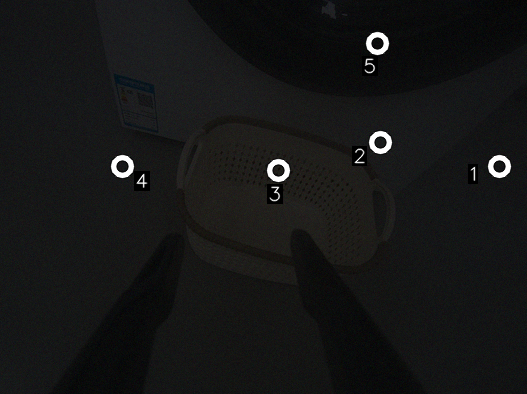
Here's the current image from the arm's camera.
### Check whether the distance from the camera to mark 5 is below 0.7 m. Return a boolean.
True

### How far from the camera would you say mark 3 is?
0.481 m

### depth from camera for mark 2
0.455 m

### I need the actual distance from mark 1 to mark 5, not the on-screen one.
0.720 m

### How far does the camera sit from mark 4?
0.459 m

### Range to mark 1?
0.770 m

